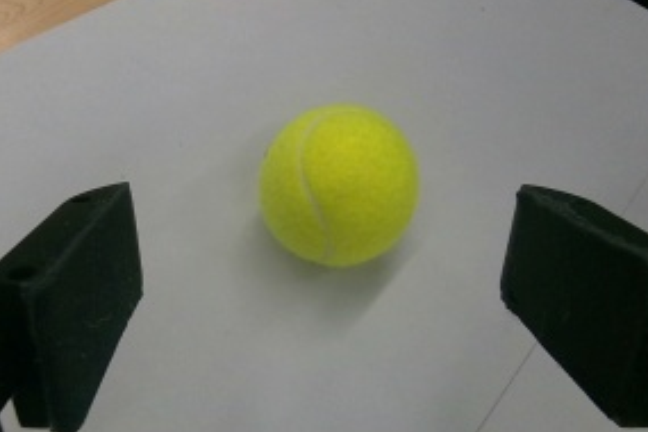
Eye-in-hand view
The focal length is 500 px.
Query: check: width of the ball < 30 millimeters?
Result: Nope.
